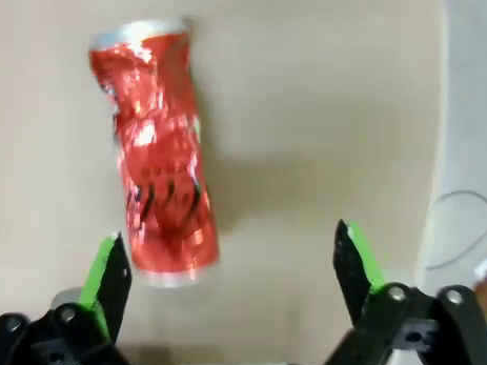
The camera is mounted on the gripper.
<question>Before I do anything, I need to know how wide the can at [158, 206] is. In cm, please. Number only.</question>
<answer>4.1</answer>
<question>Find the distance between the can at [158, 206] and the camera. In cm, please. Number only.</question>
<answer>18.7</answer>
